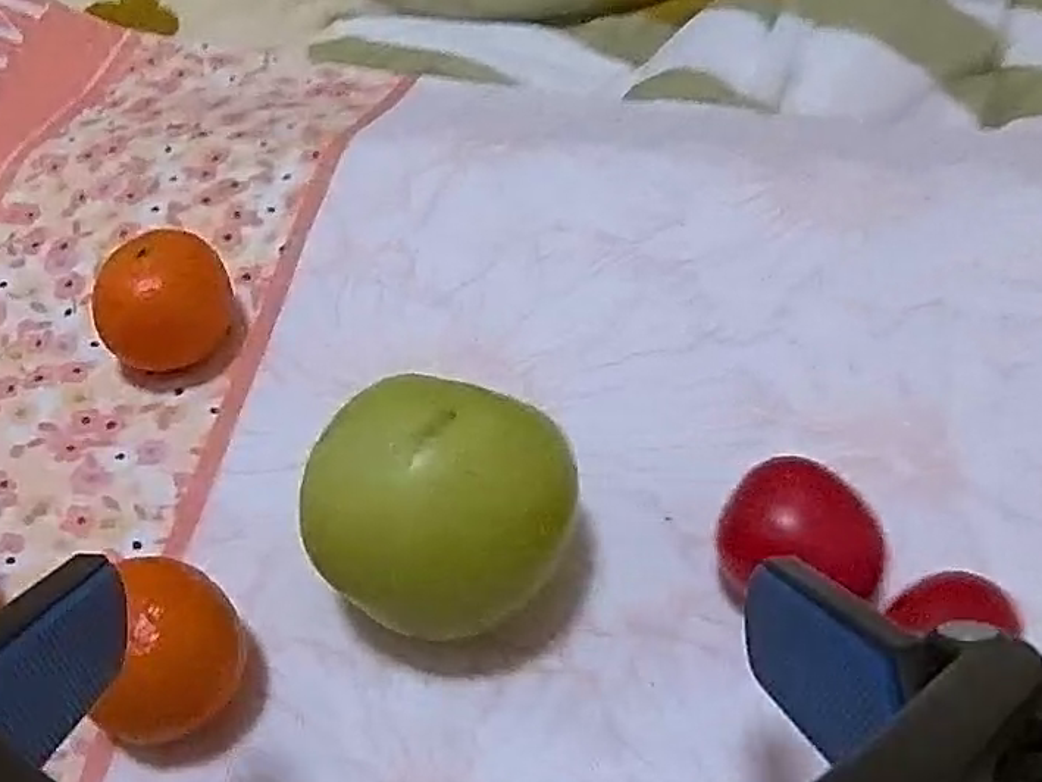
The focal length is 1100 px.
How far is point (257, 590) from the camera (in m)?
0.23
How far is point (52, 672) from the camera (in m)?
0.11
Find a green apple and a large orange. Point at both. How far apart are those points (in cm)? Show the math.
Green apple: pixel (432, 491), depth ≈ 19.2 cm
Large orange: pixel (188, 650), depth ≈ 19.6 cm
Offset in the image plane ≈ 5.6 cm
Depth offset = 19.6 − 19.2 = 0.4 cm
Straight-line distance = √(offset in the image plane² + depth offset²) = √(5.6² + 0.4²) = 5.6 cm
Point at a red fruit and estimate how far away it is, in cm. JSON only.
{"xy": [792, 510], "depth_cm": 19.9}
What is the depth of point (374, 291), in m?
0.28
